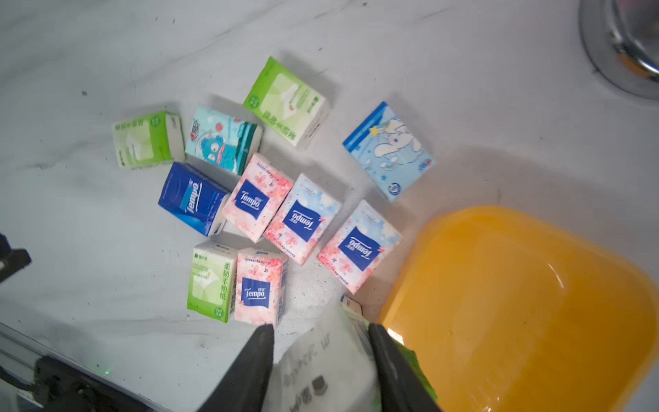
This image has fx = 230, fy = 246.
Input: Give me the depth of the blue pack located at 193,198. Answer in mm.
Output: 254 mm.
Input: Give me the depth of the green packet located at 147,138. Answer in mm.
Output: 259 mm.
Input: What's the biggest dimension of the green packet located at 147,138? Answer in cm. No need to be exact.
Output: I'd guess 8 cm.
